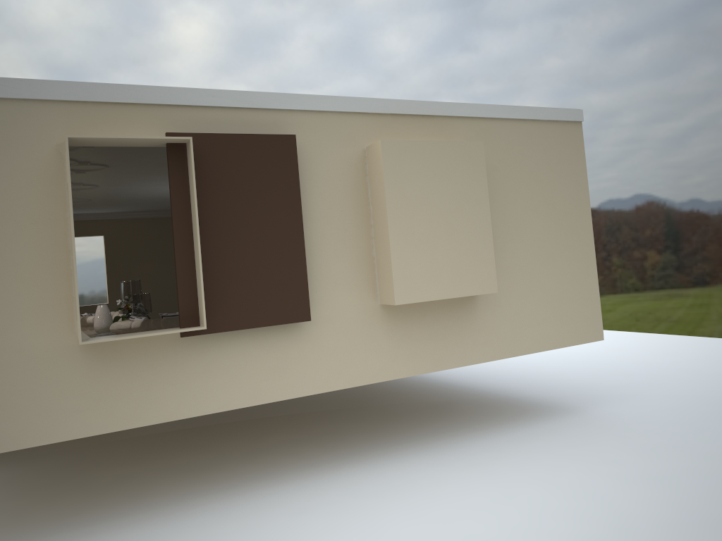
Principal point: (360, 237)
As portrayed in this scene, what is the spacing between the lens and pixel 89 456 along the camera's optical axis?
637 centimetres

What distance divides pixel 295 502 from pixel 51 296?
2.28 m

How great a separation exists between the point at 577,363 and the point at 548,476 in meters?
4.75

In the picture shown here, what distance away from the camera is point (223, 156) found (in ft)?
15.3

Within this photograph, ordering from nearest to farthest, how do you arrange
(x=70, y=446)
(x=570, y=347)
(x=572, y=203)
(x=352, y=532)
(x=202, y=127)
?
(x=352, y=532) → (x=202, y=127) → (x=572, y=203) → (x=70, y=446) → (x=570, y=347)

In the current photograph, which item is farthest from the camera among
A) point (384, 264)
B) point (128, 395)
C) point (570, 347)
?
point (570, 347)

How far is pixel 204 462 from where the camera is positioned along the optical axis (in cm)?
583

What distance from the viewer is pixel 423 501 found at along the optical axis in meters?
4.45

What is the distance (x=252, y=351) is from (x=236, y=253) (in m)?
0.77

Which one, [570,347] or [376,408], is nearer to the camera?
[376,408]

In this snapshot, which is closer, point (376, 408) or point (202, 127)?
point (202, 127)

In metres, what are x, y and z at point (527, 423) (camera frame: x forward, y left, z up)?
(6.21, -1.66, -1.85)

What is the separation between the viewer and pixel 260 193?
4771 mm

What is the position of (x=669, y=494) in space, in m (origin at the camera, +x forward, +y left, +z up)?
(4.20, -2.08, -1.73)

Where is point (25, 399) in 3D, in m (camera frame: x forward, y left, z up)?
(4.08, 2.19, -1.06)

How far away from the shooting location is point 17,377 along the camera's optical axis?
160 inches

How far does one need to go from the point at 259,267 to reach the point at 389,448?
89.3 inches

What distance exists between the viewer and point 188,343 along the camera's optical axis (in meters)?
4.57

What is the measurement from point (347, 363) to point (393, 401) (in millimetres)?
2799

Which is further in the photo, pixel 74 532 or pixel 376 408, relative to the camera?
pixel 376 408

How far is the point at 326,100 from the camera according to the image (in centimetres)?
521

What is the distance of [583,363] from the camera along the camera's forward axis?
9.09m

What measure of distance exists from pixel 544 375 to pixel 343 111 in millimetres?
5047
